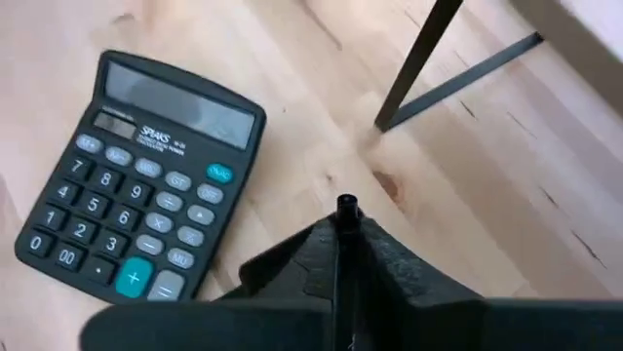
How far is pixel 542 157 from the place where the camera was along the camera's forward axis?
0.812 feet

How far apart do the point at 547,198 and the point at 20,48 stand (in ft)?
1.424

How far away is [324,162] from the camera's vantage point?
0.236 meters

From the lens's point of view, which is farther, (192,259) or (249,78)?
(249,78)

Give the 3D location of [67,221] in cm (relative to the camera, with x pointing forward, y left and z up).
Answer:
(19.3, 15.1, -2.9)

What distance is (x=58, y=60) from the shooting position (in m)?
0.253

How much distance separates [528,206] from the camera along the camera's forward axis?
23.4 centimetres

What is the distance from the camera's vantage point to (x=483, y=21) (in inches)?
11.33

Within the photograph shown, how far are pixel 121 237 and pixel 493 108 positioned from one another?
0.292 meters

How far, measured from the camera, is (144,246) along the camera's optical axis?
0.191 metres

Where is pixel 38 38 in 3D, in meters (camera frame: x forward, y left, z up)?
(0.259, 0.226, 0.113)

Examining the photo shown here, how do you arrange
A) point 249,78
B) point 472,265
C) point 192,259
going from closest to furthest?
point 192,259 < point 472,265 < point 249,78

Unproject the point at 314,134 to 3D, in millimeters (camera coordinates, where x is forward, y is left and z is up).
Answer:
(243, -2, 32)

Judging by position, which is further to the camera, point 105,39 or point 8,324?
point 105,39

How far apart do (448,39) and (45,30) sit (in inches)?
13.61

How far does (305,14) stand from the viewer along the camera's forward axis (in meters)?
0.279

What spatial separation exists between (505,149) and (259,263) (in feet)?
0.741

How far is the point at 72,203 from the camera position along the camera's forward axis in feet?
0.640

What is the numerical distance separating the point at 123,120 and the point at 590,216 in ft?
1.122

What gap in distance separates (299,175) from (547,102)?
0.220m

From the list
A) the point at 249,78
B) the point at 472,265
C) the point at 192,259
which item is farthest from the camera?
the point at 249,78

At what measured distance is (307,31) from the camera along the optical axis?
27.3 centimetres
